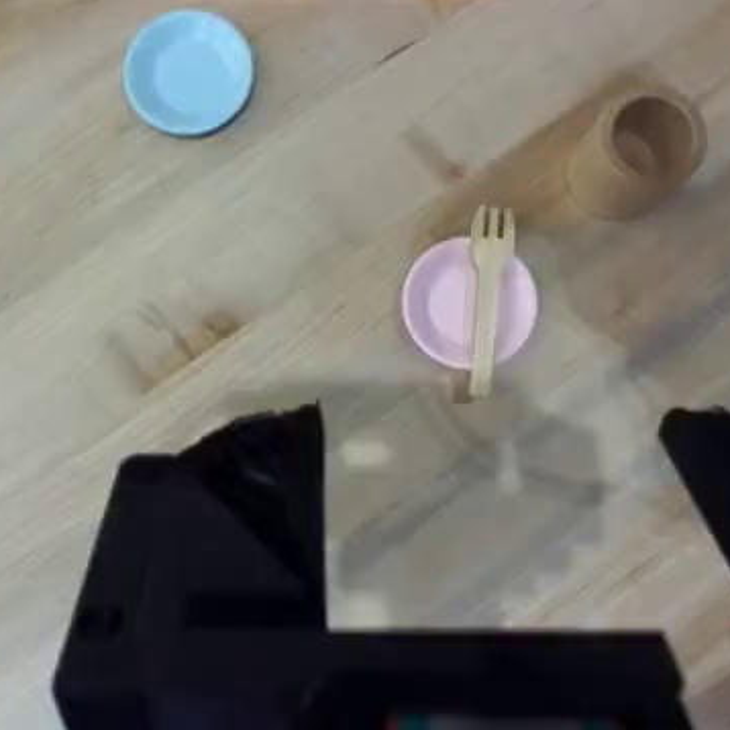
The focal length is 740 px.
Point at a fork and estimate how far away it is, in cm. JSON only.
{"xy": [492, 233], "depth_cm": 43.5}
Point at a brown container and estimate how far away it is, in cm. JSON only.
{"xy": [610, 172], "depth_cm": 40.0}
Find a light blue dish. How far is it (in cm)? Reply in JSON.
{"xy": [190, 64], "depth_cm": 46.1}
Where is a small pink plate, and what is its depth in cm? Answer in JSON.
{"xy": [439, 298], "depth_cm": 44.5}
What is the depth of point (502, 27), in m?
0.466
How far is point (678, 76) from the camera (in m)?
0.462
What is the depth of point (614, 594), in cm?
43.0
